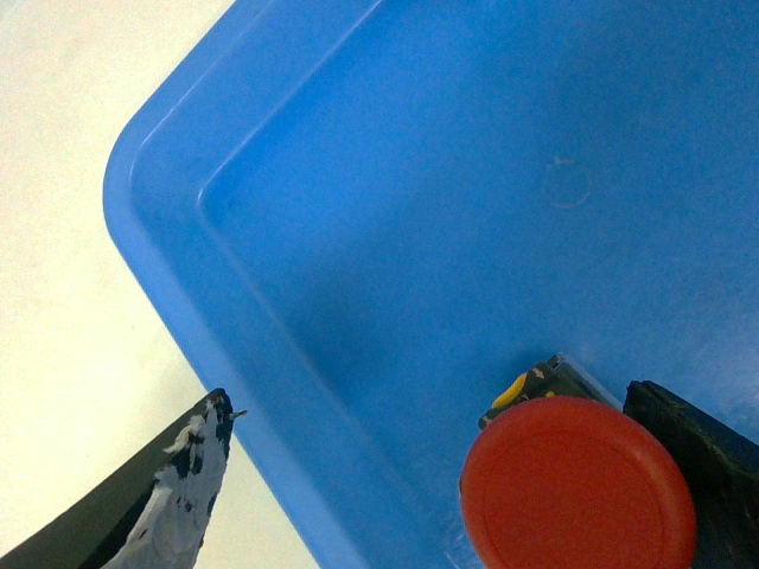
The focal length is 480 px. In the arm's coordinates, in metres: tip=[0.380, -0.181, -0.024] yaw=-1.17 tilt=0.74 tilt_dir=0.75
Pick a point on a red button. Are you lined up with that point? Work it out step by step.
Red button: at (578, 484)
Where the gripper would land, going straight down: (475, 389)
Error right in the picture ≈ 0.026 m
Error up in the picture ≈ -0.012 m
Picture right, in the arm's axes = (cos(yaw), sin(yaw)) = (cos(-1.17), sin(-1.17)) = (0.390, -0.921)
Picture up, in the arm's axes = (-sin(yaw), cos(yaw)) = (0.921, 0.390)
Move = error right · picture right + error up · picture up = 0.026 · (0.390, -0.921) + (-0.012) · (0.921, 0.390) = (-0.001, -0.029) m
New position = tip + move = (0.380, -0.181) + (-0.001, -0.029) = (0.379, -0.210) m
Length of the move = √((-0.001)² + (-0.029)²) = 0.029 m
Lined up (within 0.02 m)? 0.029 ≥ 0.02, so no
